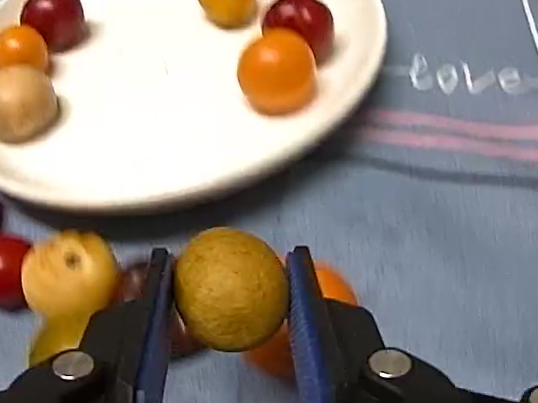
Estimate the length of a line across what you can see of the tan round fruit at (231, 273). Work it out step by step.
Physical size ≈ 2.7 cm
Opposite edges: (231, 229), (231, 352)
Apparent size = 352 − 229 = 123 px
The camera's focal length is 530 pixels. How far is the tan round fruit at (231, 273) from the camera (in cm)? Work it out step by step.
Distance = focal length × physical size ÷ apparent size = 530 × 2.7 ÷ 123 = 11.6 cm
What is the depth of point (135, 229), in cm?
23.3
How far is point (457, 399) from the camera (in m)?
0.068
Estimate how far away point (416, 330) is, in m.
0.181
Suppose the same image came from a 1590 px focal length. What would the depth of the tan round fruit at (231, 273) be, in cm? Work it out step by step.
Distance = focal length × physical size ÷ apparent size = 1590 × 2.7 ÷ 123 = 34.9 cm
